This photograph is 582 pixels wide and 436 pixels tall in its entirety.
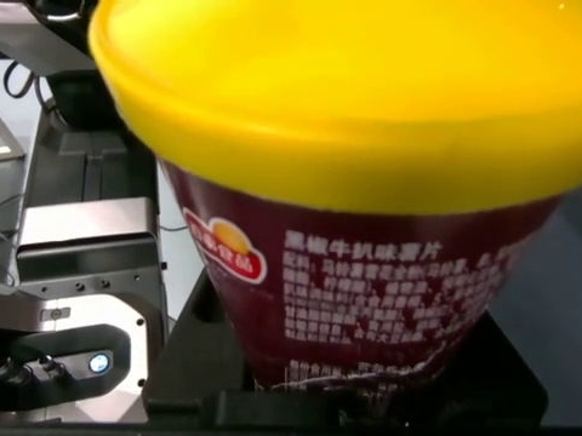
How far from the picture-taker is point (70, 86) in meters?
0.46

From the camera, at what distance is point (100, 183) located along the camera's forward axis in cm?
47.1

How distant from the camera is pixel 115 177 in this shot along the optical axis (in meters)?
0.48

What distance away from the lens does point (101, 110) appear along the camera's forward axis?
1.598 ft

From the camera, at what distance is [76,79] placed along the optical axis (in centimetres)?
45.3

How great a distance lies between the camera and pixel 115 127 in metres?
0.51

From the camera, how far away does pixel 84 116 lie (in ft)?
1.62

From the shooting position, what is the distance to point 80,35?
1.332 feet

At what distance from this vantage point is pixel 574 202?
33.0 centimetres
